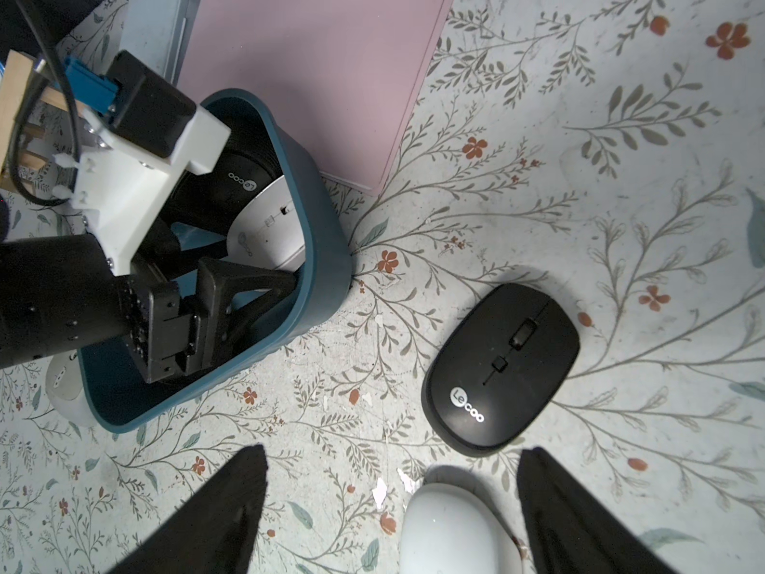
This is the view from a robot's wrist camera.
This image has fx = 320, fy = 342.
Is the black mouse seen at [503, 362] leftwards compared to the claw? Yes or no?
no
I'm aiming for the white mouse seen at [455, 539]: left or right from here?
right
What is the full left/right, up/down, forward/back move of the jaws toward the pink folder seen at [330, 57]?
left: 53 millimetres / up: 119 millimetres / forward: 237 millimetres
Tell me whether the jaws would still fall short of the black mouse seen at [503, 362] once pushed 33 millimetres along their axis. Yes or no?
yes
Along the approach axis only, how far from the fingertips to the white mouse seen at [455, 539]?
37 millimetres
In the wrist image, what vertical offset does the white mouse seen at [455, 539] have from the end effector's pointing axis?
down: 111 millimetres
